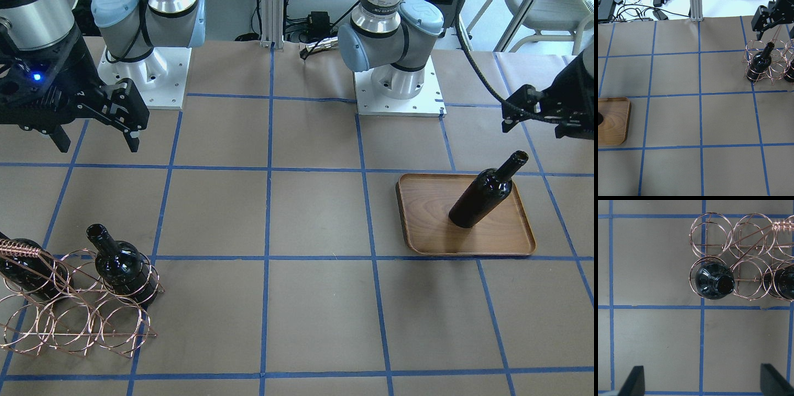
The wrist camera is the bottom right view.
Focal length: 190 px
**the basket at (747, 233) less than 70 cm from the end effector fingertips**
Yes.

